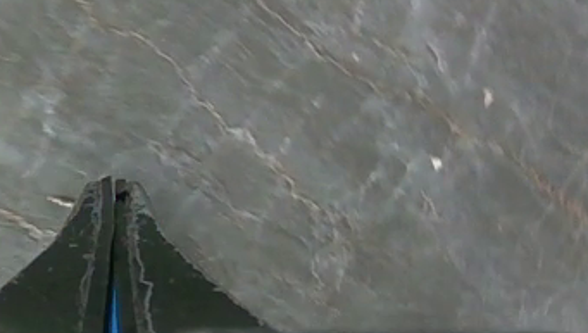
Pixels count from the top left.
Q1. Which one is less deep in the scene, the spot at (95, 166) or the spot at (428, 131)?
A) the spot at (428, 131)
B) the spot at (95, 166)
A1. B

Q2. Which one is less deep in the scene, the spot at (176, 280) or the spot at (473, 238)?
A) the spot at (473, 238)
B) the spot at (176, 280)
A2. B

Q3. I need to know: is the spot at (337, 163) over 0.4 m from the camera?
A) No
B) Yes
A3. A

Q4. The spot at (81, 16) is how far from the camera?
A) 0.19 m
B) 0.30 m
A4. A

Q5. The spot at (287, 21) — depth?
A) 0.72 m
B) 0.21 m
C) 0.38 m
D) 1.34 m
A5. B

